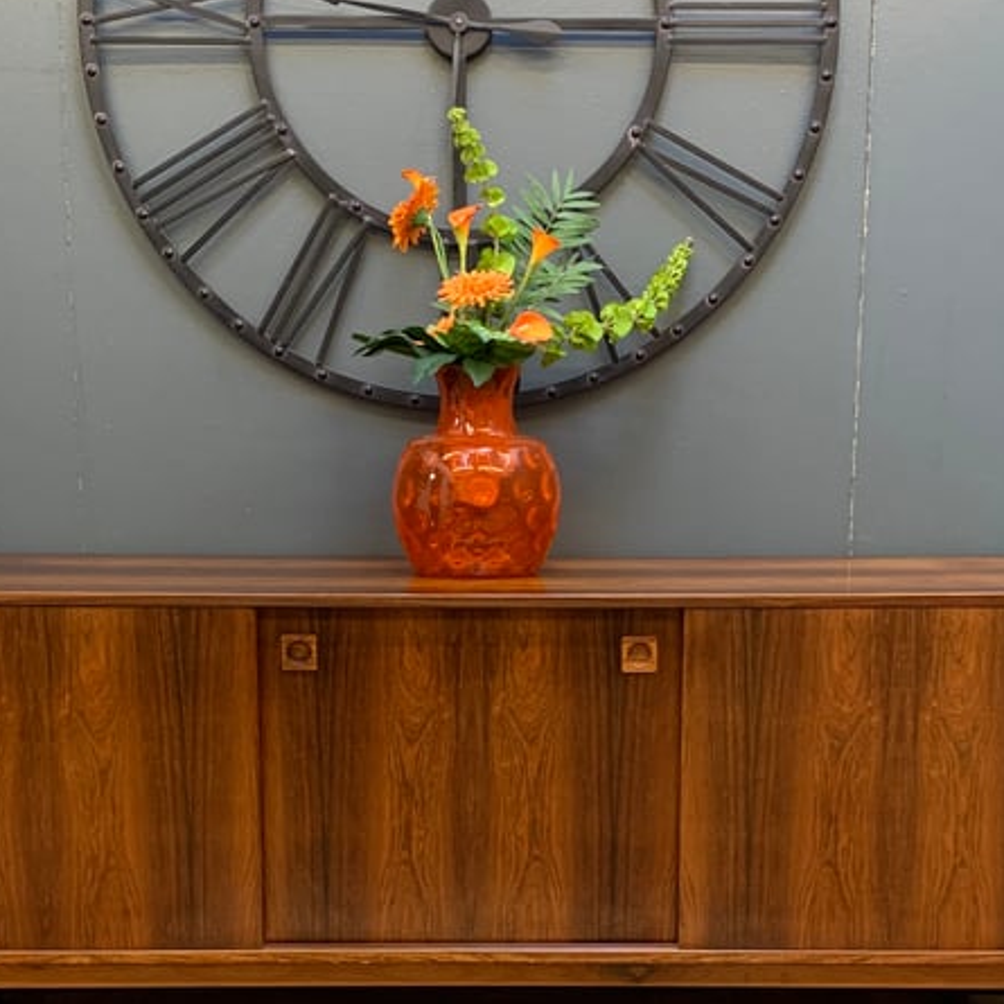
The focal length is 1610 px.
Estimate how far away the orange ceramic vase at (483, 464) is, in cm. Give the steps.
Edge pixels: (452, 366), (452, 582)
True size ~ 29.4 cm
Size in pixels = 582 - 366 = 216 px
Depth = focal length * true size / size in pixels = 1610 * 29.4 / 216 = 219.1 cm
